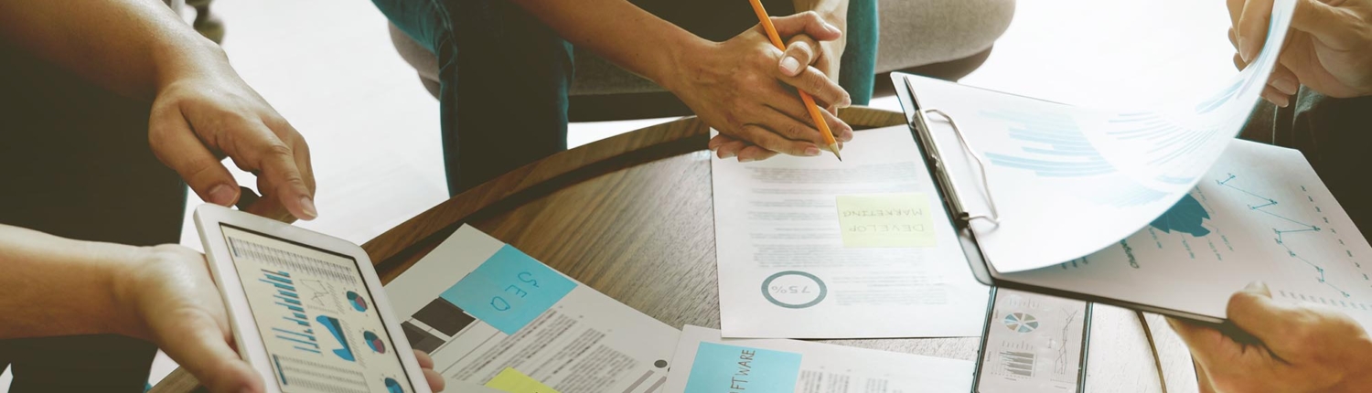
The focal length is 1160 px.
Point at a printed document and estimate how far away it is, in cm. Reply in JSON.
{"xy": [840, 247], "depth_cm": 93.1}
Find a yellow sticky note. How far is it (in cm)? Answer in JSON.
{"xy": [885, 220], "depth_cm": 96.0}
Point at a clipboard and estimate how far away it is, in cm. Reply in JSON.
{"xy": [965, 217], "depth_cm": 70.9}
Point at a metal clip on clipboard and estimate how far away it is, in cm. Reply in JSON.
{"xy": [943, 170], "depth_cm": 75.3}
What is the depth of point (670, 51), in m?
1.083
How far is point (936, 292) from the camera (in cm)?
88.1
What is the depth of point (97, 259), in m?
0.720
